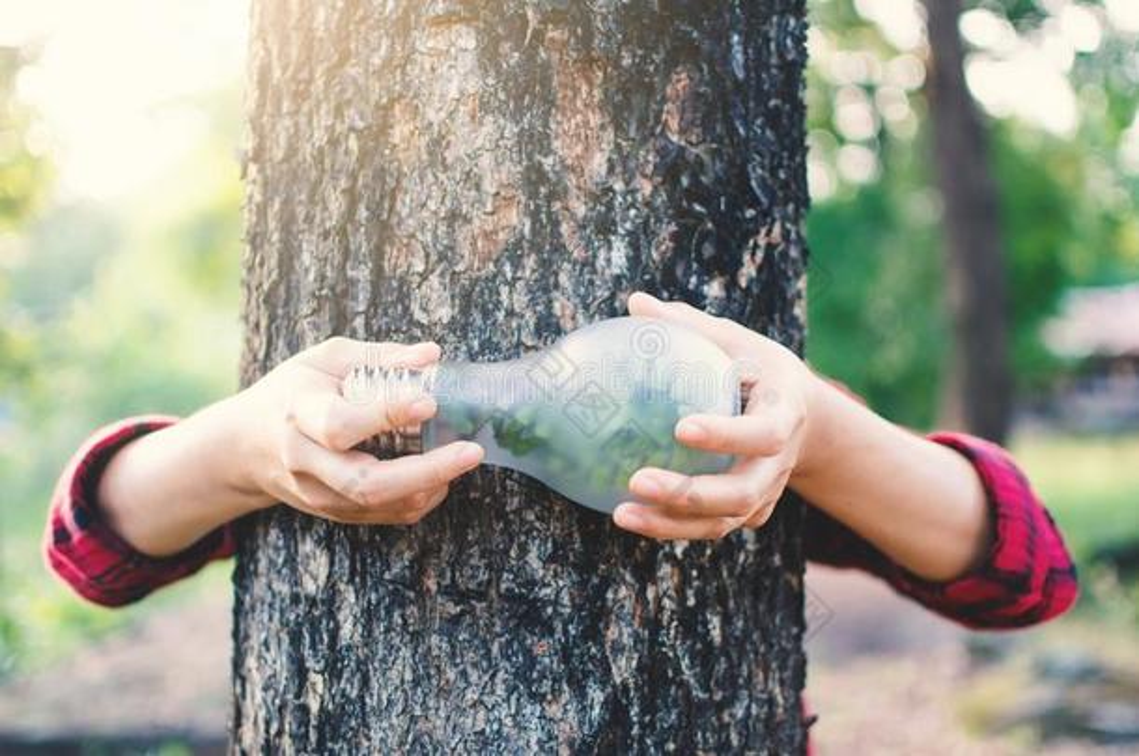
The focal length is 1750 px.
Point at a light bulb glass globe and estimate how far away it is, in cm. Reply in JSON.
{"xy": [585, 407], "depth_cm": 78.1}
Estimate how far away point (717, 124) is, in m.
0.895
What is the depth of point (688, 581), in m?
0.880
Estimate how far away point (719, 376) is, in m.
0.781
